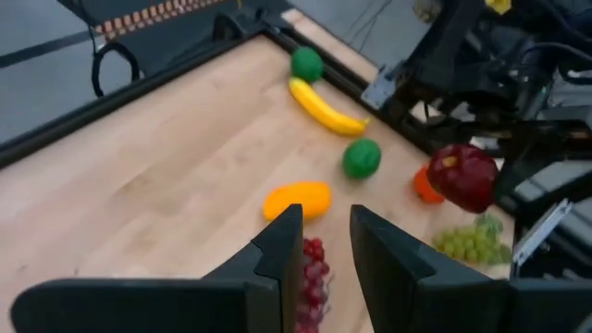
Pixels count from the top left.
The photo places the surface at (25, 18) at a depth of one hundred fifty-one centimetres.
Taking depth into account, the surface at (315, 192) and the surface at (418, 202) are twenty-five centimetres apart.
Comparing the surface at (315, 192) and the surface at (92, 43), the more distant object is the surface at (92, 43).
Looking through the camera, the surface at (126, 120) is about forty-seven centimetres away.
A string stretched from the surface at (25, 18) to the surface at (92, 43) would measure thirty-two centimetres.
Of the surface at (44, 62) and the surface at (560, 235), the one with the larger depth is the surface at (44, 62).
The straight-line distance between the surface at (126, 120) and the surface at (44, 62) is one hundred forty centimetres.
